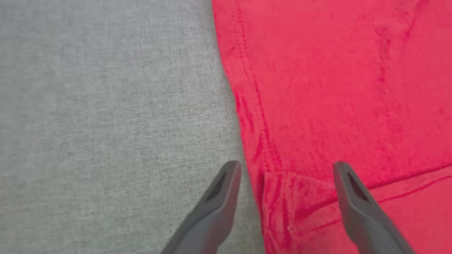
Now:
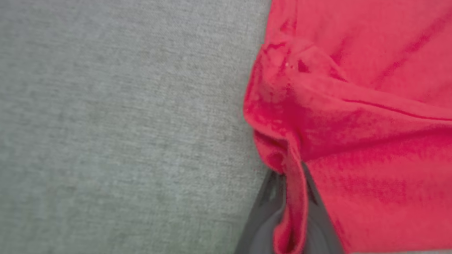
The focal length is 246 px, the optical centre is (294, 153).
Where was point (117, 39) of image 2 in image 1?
out of view
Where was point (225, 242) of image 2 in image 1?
out of view
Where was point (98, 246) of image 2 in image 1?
out of view
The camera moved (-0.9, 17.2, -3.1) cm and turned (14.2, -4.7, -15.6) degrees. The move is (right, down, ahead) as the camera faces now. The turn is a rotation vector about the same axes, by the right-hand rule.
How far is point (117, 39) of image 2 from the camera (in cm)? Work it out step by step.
In image 1: out of view, so can't triangulate
Depth by eye ≈ 11.2 cm
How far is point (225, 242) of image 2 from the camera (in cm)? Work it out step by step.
In image 1: out of view, so can't triangulate
Depth by eye ≈ 9.2 cm
